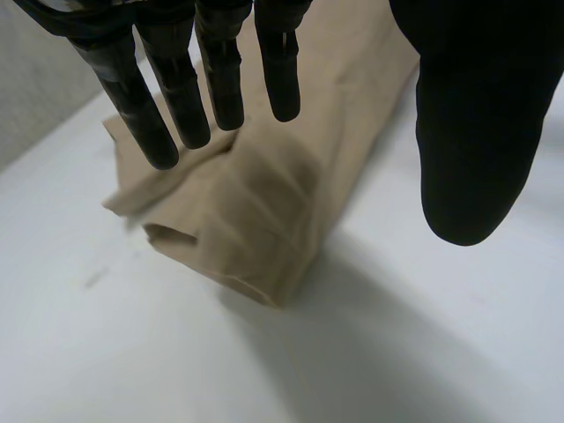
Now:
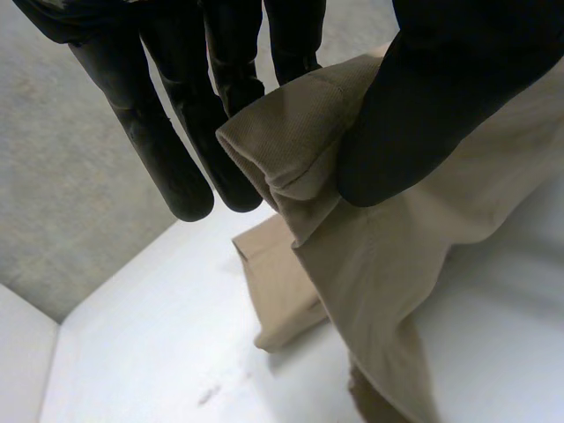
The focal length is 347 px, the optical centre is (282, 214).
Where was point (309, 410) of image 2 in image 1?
[195, 281]
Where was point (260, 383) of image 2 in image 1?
[149, 261]
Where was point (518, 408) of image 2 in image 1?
[391, 259]
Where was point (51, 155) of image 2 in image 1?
out of view
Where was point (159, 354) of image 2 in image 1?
[47, 245]
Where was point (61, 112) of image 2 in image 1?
out of view
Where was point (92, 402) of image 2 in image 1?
out of view
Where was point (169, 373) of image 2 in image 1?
[56, 261]
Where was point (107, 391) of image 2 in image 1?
out of view
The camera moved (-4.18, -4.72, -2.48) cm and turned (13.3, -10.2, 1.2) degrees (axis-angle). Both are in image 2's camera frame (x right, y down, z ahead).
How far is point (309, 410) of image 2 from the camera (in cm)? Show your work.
In image 1: (195, 281)
Lens distortion: small
Without the rotation = (195, 281) rotated by (-13.3, 10.2, -1.2) degrees = (257, 368)
Parallax in x = 257 - 309 = -52 px
Pixels from centre = 257 - 282 = -25 px
Depth = (focal length * move right - pixels from centre * move ahead) / parallax = (347 * (-4.18) - (-25) * (-2.48)) / (-52) = (-1450.46 - 62) / (-52) = -1512.46 / (-52) = 29.1 cm
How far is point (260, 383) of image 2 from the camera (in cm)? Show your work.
In image 1: (149, 261)
Lens distortion: small
Without the rotation = (149, 261) rotated by (-13.3, 10.2, -1.2) degrees = (212, 345)
Parallax in x = 212 - 260 = -48 px
Pixels from centre = 212 - 282 = -70 px
Depth = (focal length * move right - pixels from centre * move ahead) / parallax = (347 * (-4.18) - (-70) * (-2.48)) / (-48) = (-1450.46 - 173.6) / (-48) = -1624.06 / (-48) = 33.8 cm
